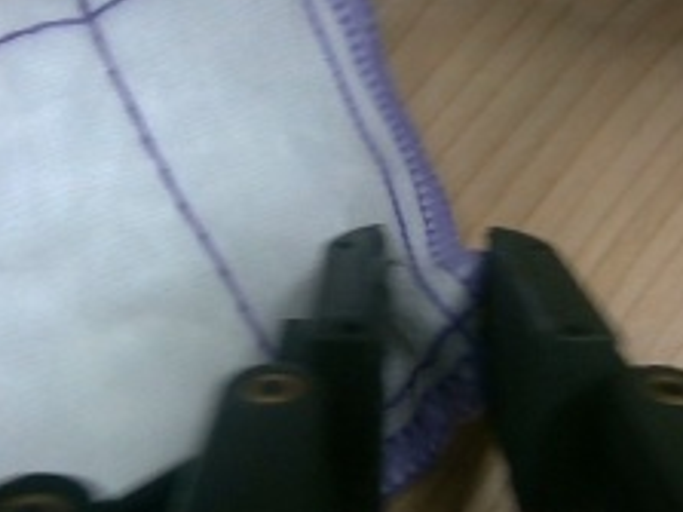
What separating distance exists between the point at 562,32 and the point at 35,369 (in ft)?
0.388

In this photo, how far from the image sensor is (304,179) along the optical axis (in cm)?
10.6

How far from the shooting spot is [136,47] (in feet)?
0.368

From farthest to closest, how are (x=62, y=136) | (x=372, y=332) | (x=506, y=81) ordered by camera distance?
(x=506, y=81), (x=62, y=136), (x=372, y=332)

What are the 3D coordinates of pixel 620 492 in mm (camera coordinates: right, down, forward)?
(27, 23, 63)

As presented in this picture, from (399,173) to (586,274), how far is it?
0.121 feet

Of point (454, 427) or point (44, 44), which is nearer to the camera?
point (454, 427)

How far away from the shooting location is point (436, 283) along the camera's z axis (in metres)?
0.098

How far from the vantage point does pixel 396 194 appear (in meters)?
0.110

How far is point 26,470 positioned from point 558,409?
6.9cm

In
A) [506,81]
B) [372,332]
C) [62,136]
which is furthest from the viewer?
[506,81]

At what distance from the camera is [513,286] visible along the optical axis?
84 mm

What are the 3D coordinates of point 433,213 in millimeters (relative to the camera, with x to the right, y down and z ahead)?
(17, -8, 119)

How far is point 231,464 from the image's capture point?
6.1 centimetres

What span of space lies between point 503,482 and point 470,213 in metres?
0.047

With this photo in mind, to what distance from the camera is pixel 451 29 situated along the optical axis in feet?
0.466

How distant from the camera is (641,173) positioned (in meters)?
0.122

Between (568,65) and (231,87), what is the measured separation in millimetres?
70

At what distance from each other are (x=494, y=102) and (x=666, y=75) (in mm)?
36

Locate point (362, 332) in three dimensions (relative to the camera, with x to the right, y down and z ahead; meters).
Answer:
(0.003, 0.009, 0.076)

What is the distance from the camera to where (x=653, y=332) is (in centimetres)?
10.8

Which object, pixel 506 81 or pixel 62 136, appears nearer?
pixel 62 136

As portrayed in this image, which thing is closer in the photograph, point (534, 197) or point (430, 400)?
point (430, 400)
